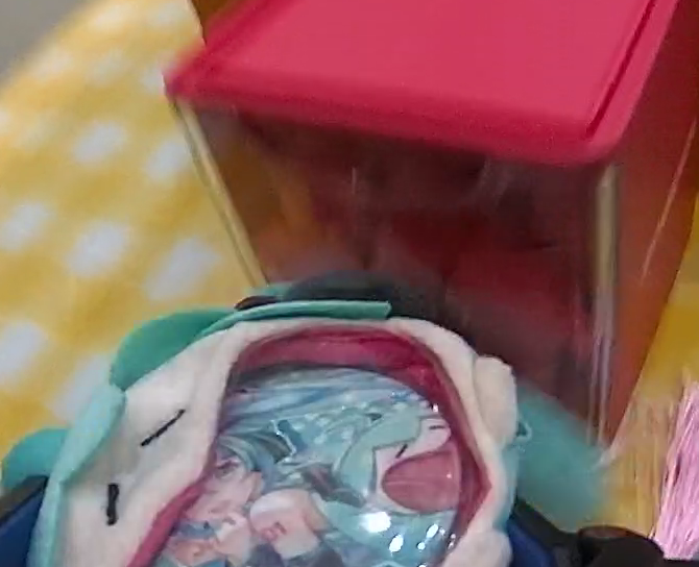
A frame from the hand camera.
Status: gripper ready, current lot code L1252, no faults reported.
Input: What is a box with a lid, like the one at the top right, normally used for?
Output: It is used for storing things and keeping them covered.
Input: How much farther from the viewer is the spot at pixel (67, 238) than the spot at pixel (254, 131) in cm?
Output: 16.1
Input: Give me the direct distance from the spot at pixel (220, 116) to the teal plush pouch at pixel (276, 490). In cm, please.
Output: 10.6
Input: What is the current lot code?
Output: L1252
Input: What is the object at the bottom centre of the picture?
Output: A teal and white plush item
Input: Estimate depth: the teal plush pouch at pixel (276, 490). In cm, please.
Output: 11.6
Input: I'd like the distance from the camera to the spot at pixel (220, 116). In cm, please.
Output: 18.9
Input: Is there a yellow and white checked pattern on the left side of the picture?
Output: Yes, there is.
